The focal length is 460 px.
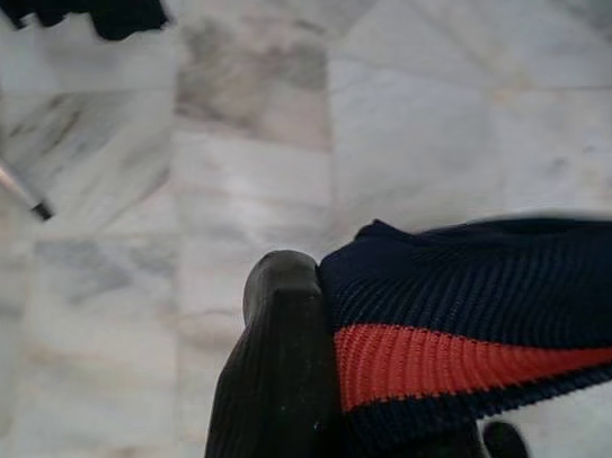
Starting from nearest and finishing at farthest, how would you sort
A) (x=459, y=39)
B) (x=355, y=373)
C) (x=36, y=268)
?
(x=355, y=373), (x=36, y=268), (x=459, y=39)

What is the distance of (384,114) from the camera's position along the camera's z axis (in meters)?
0.876

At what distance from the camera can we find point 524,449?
0.658 meters

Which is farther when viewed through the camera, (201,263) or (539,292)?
(201,263)

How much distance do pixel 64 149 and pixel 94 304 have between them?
0.980 ft

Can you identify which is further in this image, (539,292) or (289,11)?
(289,11)

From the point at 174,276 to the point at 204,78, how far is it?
0.389 m

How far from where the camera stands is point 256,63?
89.3cm

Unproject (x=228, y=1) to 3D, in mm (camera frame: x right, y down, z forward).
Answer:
(-158, -461, 931)

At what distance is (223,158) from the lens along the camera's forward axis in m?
0.836

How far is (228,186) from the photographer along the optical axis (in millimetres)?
821

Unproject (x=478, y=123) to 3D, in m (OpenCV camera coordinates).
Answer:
(0.326, -0.200, 0.881)

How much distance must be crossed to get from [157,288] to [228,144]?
291 mm

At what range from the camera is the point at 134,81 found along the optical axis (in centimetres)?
86.8

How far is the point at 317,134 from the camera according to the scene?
33.82 inches

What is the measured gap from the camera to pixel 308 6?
936mm

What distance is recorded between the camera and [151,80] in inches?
34.27

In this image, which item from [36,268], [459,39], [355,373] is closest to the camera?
[355,373]

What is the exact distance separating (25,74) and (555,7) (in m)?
1.063

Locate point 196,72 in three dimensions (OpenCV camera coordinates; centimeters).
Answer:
(-21.1, -30.1, 88.1)

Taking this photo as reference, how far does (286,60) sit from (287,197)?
28.3 cm

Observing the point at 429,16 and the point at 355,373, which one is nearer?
the point at 355,373

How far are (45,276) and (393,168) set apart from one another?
644 mm
